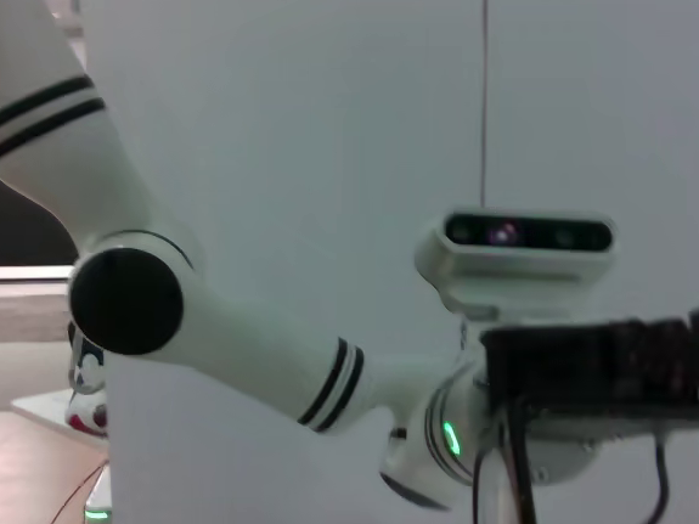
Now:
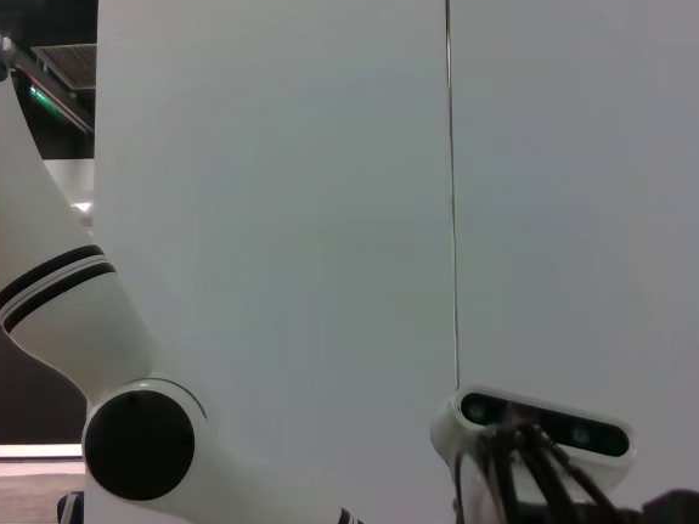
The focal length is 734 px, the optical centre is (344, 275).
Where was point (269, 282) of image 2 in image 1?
[282, 99]
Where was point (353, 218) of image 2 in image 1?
[374, 25]
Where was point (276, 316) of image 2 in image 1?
[290, 137]
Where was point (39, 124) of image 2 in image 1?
out of view
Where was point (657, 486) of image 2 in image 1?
[678, 310]
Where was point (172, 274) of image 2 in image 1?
[175, 88]
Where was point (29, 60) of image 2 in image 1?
out of view
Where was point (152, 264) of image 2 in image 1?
[153, 77]
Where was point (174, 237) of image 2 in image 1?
[175, 46]
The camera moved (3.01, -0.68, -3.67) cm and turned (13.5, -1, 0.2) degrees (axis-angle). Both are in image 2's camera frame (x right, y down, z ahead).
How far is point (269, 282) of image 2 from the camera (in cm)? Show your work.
Same point in image 1: (282, 99)
Lens distortion: small
With the camera's turn undone = (282, 99) rotated by (-13.5, 1, -0.2) degrees = (296, 276)
Disparity in x = 296 - 269 = 27 px
Pixels from centre = 296 - 344 = -48 px
Depth = (focal length · move right - pixels from centre · move ahead) / disparity = (734 · 3.01 - (-48) · (-3.67)) / 27 = (2209.34 - 176.16) / 27 = 2033.18 / 27 = 75.3 cm
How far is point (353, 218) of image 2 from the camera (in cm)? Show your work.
Same point in image 1: (374, 25)
Lens distortion: small
With the camera's turn undone = (374, 25) rotated by (-13.5, 1, -0.2) degrees = (385, 207)
Disparity in x = 385 - 353 = 32 px
Pixels from centre = 385 - 344 = 41 px
Depth = (focal length · move right - pixels from centre · move ahead) / disparity = (734 · 3.01 - 41 · (-3.67)) / 32 = (2209.34 - (-150.47)) / 32 = 2359.81 / 32 = 73.7 cm
